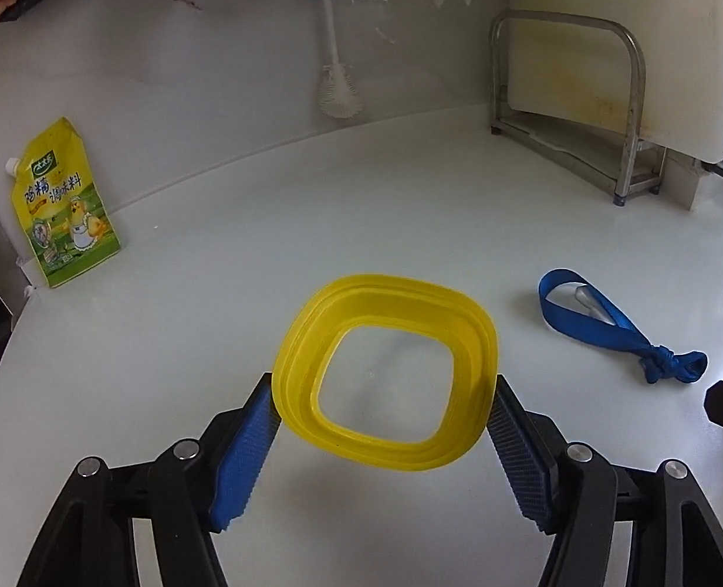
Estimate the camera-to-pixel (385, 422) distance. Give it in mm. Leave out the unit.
163
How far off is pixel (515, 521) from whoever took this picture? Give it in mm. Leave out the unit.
116
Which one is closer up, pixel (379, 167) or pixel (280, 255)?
pixel (280, 255)
